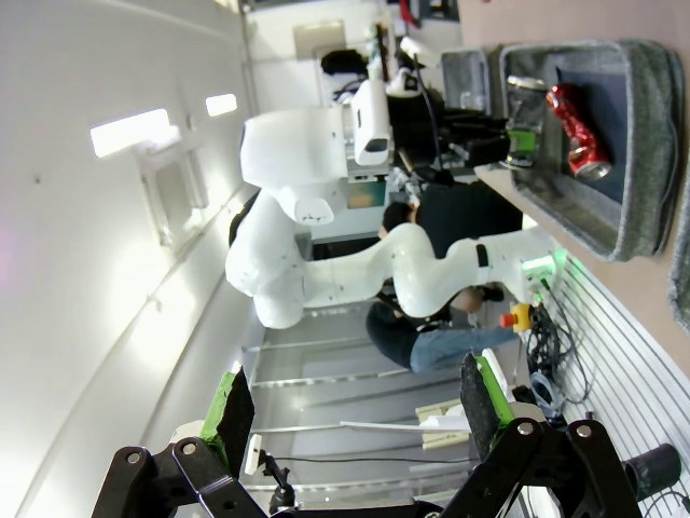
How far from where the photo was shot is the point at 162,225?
264.5 cm

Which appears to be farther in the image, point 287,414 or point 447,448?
point 287,414

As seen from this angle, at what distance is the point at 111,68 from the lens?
6.697ft

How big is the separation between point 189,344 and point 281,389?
134.9cm

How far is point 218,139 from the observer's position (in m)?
3.871

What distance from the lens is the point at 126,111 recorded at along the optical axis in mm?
2247

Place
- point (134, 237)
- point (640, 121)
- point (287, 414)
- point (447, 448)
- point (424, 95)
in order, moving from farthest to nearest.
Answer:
point (287, 414), point (447, 448), point (134, 237), point (424, 95), point (640, 121)

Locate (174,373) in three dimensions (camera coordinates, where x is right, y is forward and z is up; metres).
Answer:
(-1.203, 2.594, -0.749)

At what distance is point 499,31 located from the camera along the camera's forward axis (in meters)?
0.624

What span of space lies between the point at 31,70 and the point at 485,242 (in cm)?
214.8

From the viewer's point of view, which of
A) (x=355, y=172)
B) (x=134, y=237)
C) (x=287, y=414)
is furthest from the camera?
(x=287, y=414)

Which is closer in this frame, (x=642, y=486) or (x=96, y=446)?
(x=642, y=486)

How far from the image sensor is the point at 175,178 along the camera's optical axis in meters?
2.917

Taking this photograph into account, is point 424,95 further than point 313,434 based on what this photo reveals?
No

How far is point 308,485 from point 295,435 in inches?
21.03

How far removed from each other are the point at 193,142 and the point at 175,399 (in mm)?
2204

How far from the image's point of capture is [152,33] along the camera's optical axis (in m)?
2.527

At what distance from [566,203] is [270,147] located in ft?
1.352

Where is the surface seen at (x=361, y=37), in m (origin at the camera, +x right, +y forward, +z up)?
(0.279, 4.789, 3.205)

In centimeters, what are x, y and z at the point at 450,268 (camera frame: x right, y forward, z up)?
(24.8, 87.8, 0.3)

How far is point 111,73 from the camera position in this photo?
80.54 inches

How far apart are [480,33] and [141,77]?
2.644 m

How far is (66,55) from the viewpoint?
5.203ft
